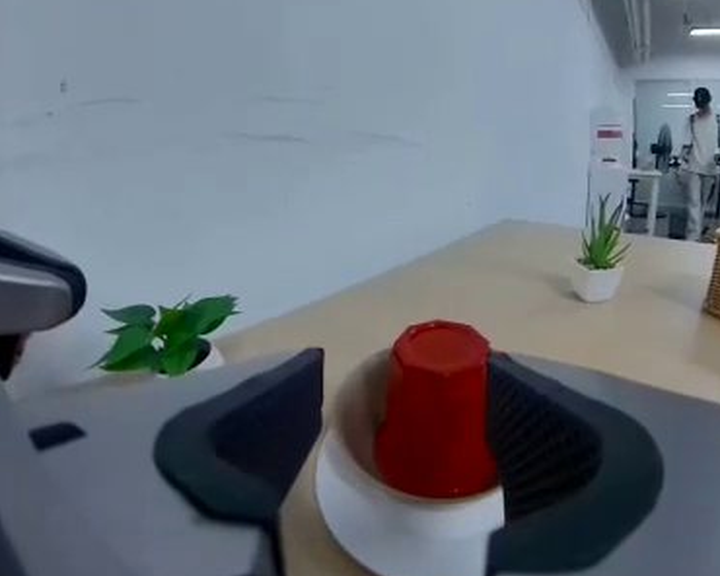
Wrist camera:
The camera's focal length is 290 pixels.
1. How distant is point [220, 292] from the red cup @ [438, 411] in cm?
33
2. Where along the depth axis is the red cup @ [438, 411], counting from the camera in cm?
14
3. Is point [454, 269] nearer the camera than point [166, 250], or is it the reverse?
point [166, 250]
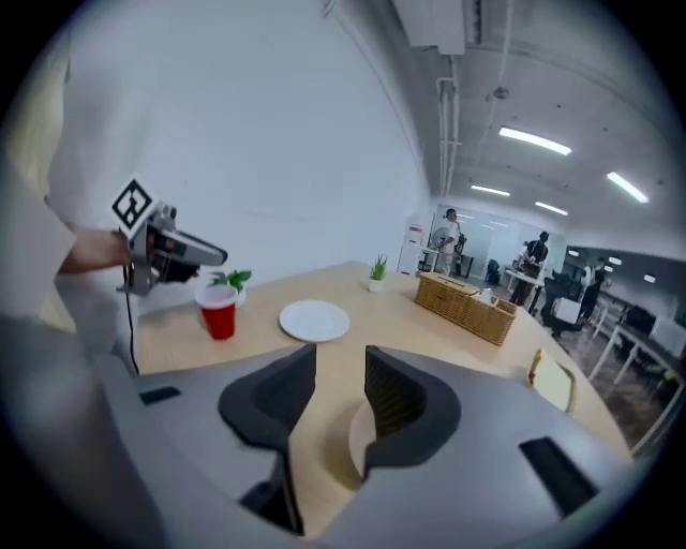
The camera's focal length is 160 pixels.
4. How distant is the white plate @ [314, 318] from point [199, 329] in cm?
25
5. Where along the depth axis is the red cup @ [218, 314], counting from the camera in cm?
22
6. Is point [319, 177] nearer the camera than the white plate @ [314, 318], or is it the reverse?
white plate @ [314, 318]
